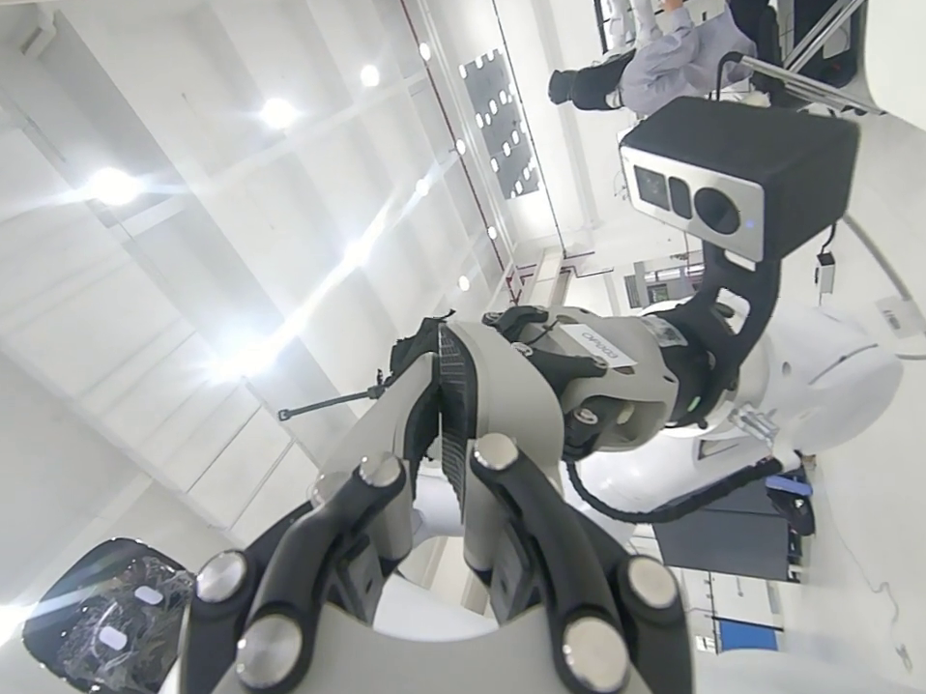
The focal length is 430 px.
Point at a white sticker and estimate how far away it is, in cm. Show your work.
Position in the image: (580, 332)
Opposite edges: (568, 323), (626, 366)
Apparent span = sqrt((626 - 568)**2 + (366 - 323)**2) = 72 px
Physical span ~ 3.4 cm
Depth = focal length * physical span / apparent span = 430 * 3.4 / 72 = 20.3 cm
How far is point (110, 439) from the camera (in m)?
4.650
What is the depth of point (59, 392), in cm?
436.3
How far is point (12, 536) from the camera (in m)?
4.244
